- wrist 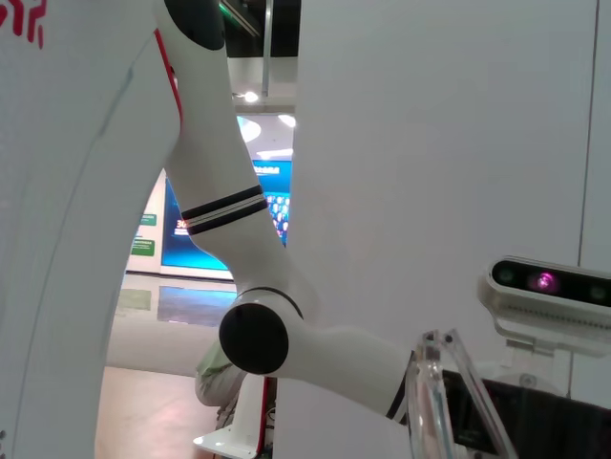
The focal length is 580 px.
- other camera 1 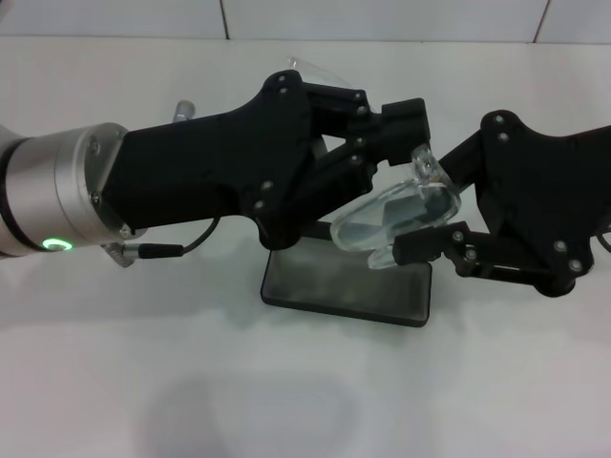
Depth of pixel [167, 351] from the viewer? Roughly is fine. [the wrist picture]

Approx. 2919 mm.

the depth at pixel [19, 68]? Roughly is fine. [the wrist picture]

Approx. 219 mm.

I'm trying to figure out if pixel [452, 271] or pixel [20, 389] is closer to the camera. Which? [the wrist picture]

Pixel [20, 389].

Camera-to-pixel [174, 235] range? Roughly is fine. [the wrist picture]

Approx. 4848 mm.

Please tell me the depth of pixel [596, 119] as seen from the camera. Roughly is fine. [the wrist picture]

Approx. 710 mm.

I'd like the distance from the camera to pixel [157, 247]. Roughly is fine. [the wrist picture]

Approx. 4889 mm.

